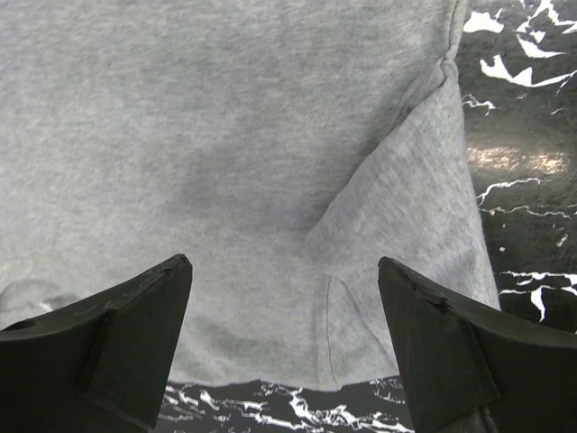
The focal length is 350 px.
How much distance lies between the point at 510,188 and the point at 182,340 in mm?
223

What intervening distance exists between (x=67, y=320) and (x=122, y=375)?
0.022m

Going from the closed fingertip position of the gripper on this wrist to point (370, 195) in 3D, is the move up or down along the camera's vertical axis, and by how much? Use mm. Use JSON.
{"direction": "up", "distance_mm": 31}

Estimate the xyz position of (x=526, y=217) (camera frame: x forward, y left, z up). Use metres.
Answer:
(0.166, -0.113, 0.001)

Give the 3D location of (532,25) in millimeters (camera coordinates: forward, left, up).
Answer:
(132, -92, 74)

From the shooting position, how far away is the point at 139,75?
0.563ft

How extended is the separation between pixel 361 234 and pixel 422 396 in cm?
8.4

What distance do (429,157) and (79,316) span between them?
0.440 ft

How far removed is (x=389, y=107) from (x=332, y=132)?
2.8 cm

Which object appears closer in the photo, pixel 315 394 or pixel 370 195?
pixel 370 195

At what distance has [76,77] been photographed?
0.179 meters

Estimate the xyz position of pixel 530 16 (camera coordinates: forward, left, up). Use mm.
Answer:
(131, -91, 77)

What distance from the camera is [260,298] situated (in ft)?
0.729

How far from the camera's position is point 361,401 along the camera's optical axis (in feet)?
0.817

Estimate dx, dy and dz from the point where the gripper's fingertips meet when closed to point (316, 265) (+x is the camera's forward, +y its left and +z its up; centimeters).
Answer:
(5.2, -1.7, -0.7)

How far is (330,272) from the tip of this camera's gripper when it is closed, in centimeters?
5.9

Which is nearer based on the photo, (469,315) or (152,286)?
(469,315)

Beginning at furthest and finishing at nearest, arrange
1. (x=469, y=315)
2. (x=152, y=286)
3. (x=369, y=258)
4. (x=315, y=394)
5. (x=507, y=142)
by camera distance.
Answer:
(x=315, y=394), (x=369, y=258), (x=507, y=142), (x=152, y=286), (x=469, y=315)

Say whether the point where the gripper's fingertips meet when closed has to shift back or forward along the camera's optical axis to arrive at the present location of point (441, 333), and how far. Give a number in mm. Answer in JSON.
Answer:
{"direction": "back", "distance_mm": 58}

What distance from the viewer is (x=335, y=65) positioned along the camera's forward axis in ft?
0.499

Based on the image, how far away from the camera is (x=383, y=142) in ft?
0.500

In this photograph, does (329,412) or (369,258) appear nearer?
(369,258)

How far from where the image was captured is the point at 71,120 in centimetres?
19.0

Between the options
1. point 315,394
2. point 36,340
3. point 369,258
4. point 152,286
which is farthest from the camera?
point 315,394

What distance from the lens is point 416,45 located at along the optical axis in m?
0.143

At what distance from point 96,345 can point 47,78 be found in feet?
0.553

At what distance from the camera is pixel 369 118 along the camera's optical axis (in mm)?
160
